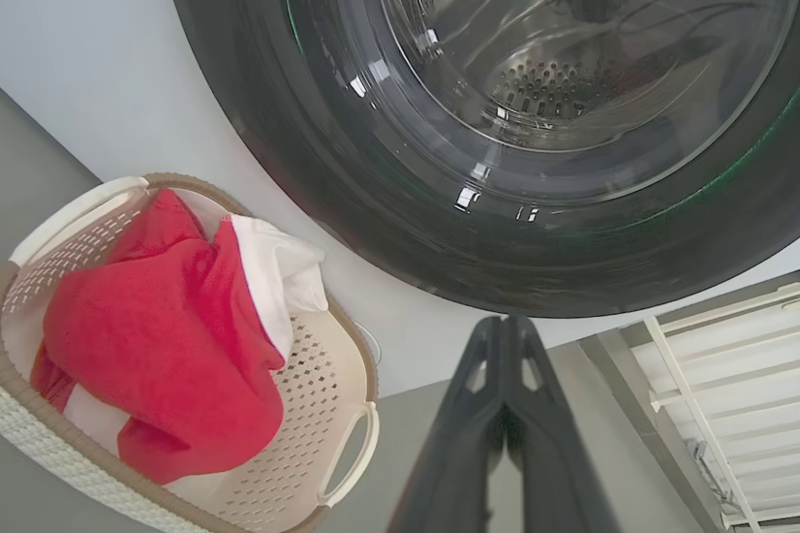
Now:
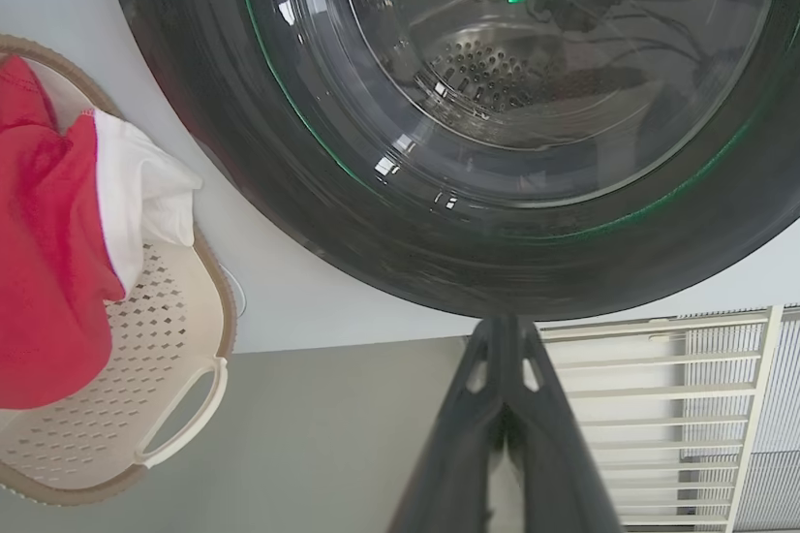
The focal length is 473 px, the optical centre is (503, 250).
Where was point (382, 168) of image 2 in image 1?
[464, 199]
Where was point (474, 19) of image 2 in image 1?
[520, 41]
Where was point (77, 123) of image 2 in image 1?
[220, 229]
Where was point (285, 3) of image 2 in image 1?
[354, 79]
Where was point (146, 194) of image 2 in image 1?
[284, 274]
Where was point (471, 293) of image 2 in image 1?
[581, 295]
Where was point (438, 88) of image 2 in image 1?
[500, 113]
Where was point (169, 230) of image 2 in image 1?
[306, 300]
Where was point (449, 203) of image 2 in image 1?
[531, 214]
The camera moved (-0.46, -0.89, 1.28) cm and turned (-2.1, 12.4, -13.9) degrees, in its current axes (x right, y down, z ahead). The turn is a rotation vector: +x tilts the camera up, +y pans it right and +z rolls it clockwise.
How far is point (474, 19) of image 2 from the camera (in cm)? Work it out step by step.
Match in image 1: (520, 41)
Lens distortion: small
Without the rotation = (520, 41) rotated by (2.1, -12.4, 13.9) degrees = (471, 17)
Shift in x = 471 - 474 = -3 px, too small to triangulate
Depth by eye: about 35.5 cm
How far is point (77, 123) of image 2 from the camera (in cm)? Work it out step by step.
Match in image 1: (220, 229)
Lens distortion: too large to triangulate
Depth by eye: about 33.7 cm
